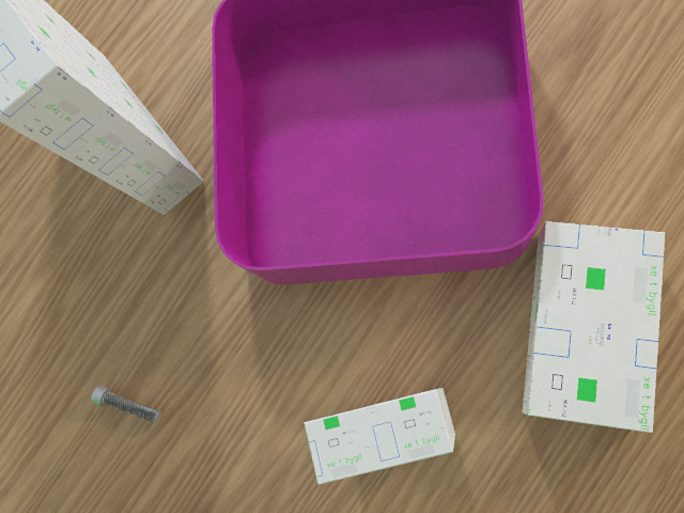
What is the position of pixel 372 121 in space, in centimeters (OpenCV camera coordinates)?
(3.0, -13.4, 68.0)

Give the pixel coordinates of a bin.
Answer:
(372,137)

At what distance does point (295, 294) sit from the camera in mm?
664

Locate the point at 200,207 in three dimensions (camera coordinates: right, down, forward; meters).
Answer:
(-0.144, -0.049, 0.698)

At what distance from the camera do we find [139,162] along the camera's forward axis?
0.598 metres

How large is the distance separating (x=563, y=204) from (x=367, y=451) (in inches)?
12.46

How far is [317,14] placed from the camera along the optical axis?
69.0cm

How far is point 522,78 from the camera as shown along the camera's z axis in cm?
61.0

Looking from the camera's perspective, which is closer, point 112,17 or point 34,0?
point 34,0

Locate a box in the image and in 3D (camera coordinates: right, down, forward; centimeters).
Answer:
[61,94], at (-19.2, -11.1, 47.1)

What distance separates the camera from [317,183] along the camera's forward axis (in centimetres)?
67.8

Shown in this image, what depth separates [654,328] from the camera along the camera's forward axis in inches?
21.63

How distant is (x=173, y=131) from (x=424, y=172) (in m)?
0.267

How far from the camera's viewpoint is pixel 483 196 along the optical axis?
0.647 m

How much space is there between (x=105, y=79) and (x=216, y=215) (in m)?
0.156

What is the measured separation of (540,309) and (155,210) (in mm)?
379

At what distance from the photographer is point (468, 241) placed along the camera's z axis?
0.642m

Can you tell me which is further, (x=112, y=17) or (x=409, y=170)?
(x=112, y=17)

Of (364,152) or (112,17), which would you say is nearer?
(364,152)
